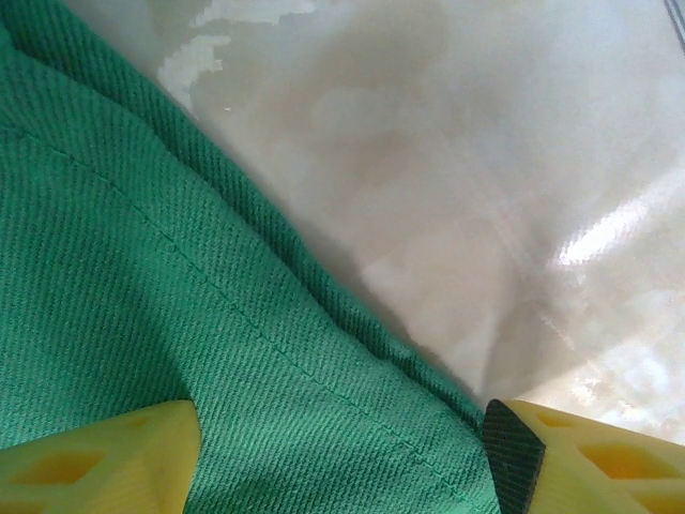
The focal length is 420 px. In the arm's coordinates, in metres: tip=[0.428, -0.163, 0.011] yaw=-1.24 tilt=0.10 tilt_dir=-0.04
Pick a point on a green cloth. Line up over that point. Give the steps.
Green cloth: at (157, 284)
Where the gripper would land: (345, 420)
Gap right in the image ~ -0.033 m
Gap up in the image ~ 0.036 m
Image right, in the arm's axes = (cos(yaw), sin(yaw)) = (cos(-1.24), sin(-1.24)) = (0.325, -0.946)
Image up, in the arm's axes = (-sin(yaw), cos(yaw)) = (0.946, 0.325)
Move = gap right * image right + gap up * image up = -0.033 * (0.325, -0.946) + 0.036 * (0.946, 0.325) = (0.023, 0.043) m
Target = tip + move = (0.428, -0.163) + (0.023, 0.043) = (0.451, -0.120) m
Distance to move = sqrt(0.023**2 + 0.043**2) = 0.049 m
Lined up already (within 0.02 m)? 0.049 >= 0.02, so no
